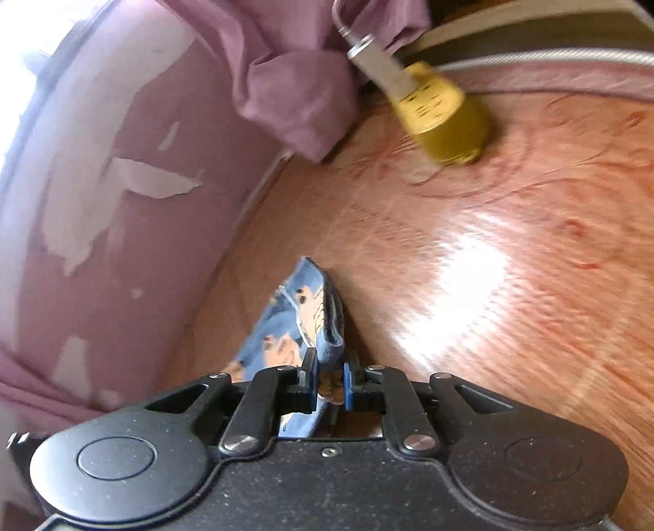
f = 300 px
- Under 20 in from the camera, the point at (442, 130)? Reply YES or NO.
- YES
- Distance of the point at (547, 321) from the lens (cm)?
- 10.4 cm
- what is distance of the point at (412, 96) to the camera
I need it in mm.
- 214 mm
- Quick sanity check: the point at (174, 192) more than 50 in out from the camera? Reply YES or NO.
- NO
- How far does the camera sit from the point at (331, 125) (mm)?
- 361 mm
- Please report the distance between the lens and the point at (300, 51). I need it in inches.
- 12.7 in
